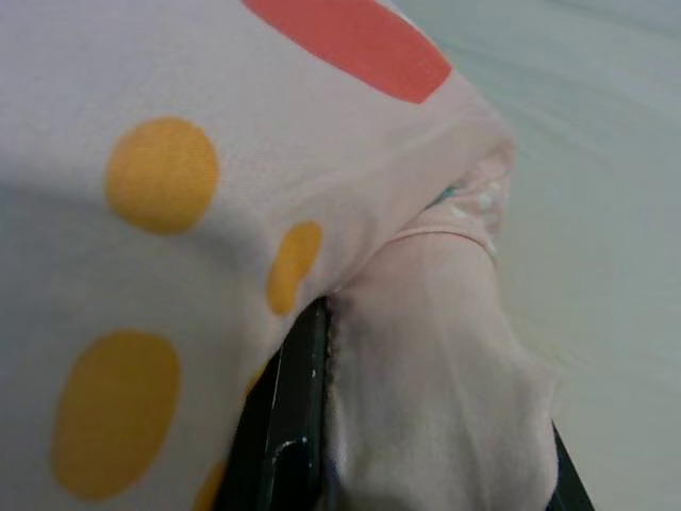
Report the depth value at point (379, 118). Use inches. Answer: Depth: 3.4 inches.
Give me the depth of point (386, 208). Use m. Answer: Close to 0.089 meters.
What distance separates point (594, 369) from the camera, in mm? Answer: It's roughly 226 millimeters from the lens.
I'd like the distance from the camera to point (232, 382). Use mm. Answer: I'd say 64 millimeters.
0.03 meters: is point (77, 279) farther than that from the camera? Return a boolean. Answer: true
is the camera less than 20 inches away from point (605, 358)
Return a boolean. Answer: true
